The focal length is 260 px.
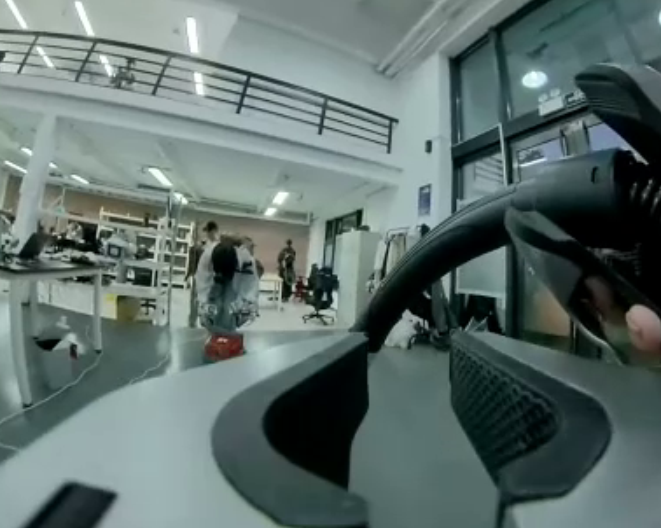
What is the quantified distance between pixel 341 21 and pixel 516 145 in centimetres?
414.3

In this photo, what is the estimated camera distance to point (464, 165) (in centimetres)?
332.0

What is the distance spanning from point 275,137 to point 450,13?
3.37 metres

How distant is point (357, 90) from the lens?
168.53 inches

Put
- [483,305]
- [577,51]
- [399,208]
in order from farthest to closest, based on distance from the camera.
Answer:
[399,208] > [483,305] > [577,51]

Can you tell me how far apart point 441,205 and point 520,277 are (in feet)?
4.87

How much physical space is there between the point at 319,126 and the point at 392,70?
2051mm

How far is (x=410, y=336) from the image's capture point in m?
3.30

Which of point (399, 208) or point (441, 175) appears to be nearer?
point (441, 175)

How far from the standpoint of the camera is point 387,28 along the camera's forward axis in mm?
4015

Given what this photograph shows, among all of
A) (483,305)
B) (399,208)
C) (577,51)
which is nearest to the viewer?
(577,51)

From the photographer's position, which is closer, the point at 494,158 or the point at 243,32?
the point at 494,158

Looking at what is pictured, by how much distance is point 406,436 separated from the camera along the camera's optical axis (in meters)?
1.53

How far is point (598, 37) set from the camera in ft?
3.82

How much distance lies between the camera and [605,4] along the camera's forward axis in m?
0.93

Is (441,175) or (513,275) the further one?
(441,175)

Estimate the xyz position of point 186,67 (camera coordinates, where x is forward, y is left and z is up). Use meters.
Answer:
(3.437, 2.490, 2.885)

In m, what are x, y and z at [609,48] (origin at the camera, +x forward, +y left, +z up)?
(1.103, -2.693, 2.092)

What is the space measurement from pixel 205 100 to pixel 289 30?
206.5 cm

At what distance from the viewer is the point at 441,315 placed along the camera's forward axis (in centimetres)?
308.9

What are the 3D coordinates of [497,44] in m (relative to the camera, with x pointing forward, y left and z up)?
(2.422, -2.236, 3.110)

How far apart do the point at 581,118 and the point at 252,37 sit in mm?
5151

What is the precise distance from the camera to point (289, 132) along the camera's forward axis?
12.095ft
